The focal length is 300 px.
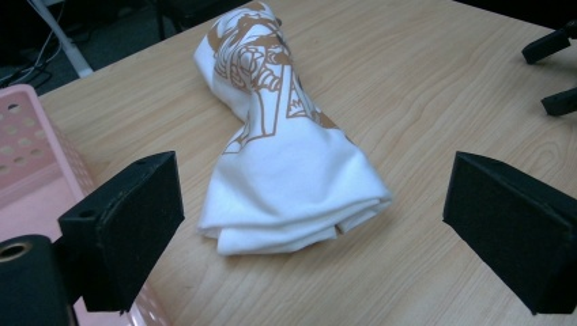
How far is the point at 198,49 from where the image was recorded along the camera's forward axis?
13.37 inches

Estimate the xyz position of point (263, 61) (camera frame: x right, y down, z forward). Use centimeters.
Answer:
(-2.1, -8.3, 24.0)

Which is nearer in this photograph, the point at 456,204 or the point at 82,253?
the point at 82,253

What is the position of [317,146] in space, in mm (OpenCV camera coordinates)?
(22, -13, 220)

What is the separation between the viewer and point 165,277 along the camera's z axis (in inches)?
8.95

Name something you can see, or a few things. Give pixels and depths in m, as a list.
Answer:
- cloth (286,169): 0.217 m

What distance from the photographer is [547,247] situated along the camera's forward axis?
6.2cm

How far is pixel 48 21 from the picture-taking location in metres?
1.508

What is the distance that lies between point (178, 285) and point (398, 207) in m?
0.188

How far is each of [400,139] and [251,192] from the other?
16.9cm

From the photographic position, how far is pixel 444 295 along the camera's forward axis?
0.207 meters

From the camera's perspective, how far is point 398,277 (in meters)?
0.216

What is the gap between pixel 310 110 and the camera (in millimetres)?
240

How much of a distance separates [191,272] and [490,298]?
0.715 feet

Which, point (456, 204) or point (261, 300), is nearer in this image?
point (456, 204)

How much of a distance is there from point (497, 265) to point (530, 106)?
33.3cm

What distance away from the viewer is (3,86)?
5.152 ft
